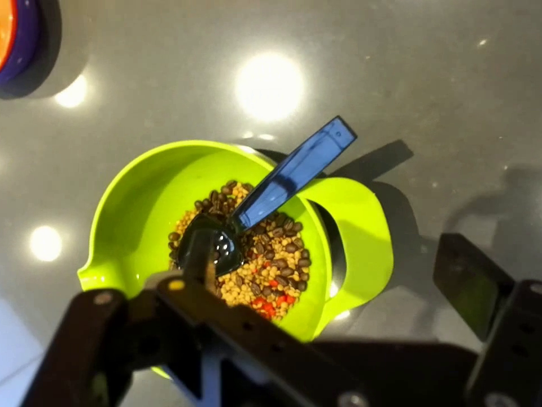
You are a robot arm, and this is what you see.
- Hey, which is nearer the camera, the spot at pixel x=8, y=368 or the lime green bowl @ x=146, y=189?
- the lime green bowl @ x=146, y=189
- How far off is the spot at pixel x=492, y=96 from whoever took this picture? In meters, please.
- 0.312 meters
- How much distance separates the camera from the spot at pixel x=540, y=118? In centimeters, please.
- 30.7 centimeters
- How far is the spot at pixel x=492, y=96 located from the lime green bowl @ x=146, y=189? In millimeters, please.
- 279 millimeters
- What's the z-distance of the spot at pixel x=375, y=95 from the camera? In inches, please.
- 13.1 inches
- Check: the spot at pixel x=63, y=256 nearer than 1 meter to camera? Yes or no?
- yes
